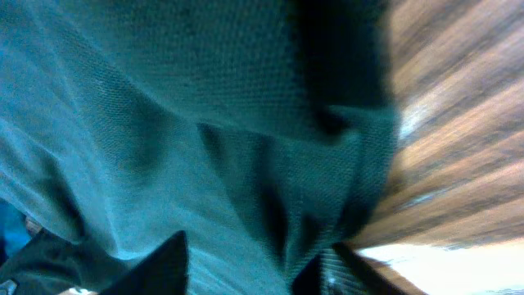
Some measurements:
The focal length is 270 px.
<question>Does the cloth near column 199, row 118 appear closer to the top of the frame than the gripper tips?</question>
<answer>Yep.</answer>
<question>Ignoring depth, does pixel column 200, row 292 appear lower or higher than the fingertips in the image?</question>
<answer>Pixel column 200, row 292 is lower in the image.</answer>
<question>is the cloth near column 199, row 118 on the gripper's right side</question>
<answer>Nope</answer>
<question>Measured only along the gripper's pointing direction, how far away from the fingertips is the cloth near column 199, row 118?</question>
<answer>The cloth near column 199, row 118 lies ahead of the gripper tips, along the gripper axis, by 0.5 centimeters.</answer>
